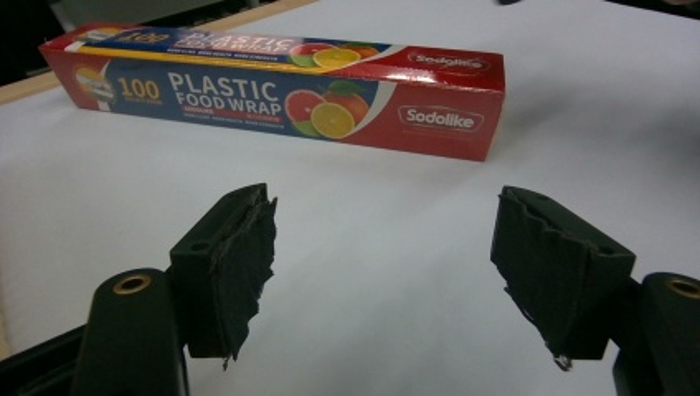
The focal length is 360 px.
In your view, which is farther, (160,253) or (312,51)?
(312,51)

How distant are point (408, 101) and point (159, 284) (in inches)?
7.57

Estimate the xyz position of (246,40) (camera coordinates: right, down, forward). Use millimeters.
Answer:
(-75, -116, 262)

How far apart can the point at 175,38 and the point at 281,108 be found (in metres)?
0.101

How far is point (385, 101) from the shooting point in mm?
230

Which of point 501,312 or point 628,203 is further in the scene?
point 628,203

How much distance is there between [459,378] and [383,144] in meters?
0.156

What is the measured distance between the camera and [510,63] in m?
0.341

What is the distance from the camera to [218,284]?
0.069 meters

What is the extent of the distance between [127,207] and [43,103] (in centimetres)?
18.7

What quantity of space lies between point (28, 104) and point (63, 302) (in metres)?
0.241

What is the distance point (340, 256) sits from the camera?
19.5 centimetres

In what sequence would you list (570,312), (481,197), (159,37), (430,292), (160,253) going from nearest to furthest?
(570,312), (430,292), (160,253), (481,197), (159,37)

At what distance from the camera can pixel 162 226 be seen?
21.3 centimetres

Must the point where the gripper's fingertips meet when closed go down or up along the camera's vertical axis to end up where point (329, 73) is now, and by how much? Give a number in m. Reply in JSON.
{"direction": "up", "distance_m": 0.085}

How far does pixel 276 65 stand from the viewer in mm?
234

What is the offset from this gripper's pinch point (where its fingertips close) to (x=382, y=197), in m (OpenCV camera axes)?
(0.011, -0.007, 0.113)

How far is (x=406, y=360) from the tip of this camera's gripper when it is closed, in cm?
7.9

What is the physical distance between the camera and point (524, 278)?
8.5 cm

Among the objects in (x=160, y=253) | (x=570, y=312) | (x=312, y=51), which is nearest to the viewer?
(x=570, y=312)

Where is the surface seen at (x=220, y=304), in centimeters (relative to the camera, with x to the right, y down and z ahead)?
(-2.5, 2.1, 6.9)

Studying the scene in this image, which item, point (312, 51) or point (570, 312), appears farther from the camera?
point (312, 51)

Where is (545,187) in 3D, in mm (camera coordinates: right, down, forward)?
(126, -6, 227)

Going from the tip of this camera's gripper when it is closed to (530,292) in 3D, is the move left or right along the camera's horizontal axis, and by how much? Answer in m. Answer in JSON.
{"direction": "right", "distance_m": 0.032}

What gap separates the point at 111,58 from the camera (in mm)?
261

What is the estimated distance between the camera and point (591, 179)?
0.757 feet

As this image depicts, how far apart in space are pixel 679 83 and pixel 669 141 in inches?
3.82
